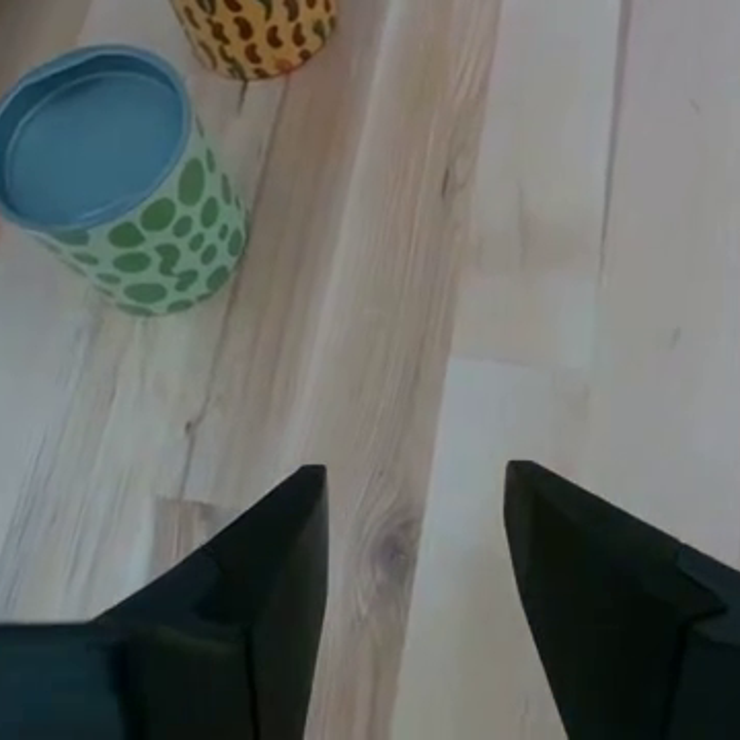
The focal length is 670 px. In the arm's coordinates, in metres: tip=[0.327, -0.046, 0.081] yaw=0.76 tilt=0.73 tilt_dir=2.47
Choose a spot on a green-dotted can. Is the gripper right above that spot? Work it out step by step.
Green-dotted can: at (103, 173)
Spot straight below the gripper: (428, 557)
Offset right in the picture ≈ -0.087 m
Offset up in the picture ≈ 0.102 m
Picture right, in the arm's axes = (cos(yaw), sin(yaw)) = (cos(0.76), sin(0.76)) = (0.725, 0.689)
Picture up, in the arm's axes = (-sin(yaw), cos(yaw)) = (-0.689, 0.725)
Move = offset right × picture right + offset up × picture up = -0.087 × (0.725, 0.689) + 0.102 × (-0.689, 0.725) = (-0.133, 0.014) m
New position = tip + move = (0.327, -0.046) + (-0.133, 0.014) = (0.194, -0.032) m
Length of the move = √((-0.133)² + 0.014²) = 0.134 m
Lined up (within 0.02 m)? 0.134 ≥ 0.02, so no
